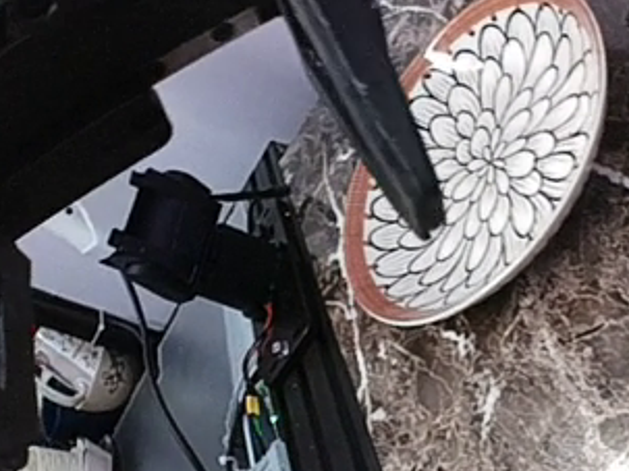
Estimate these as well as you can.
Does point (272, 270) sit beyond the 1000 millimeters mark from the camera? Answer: Nope.
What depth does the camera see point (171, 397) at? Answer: 731 millimeters.
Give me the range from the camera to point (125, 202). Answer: 500 millimeters.
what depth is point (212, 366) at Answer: 655 millimeters.
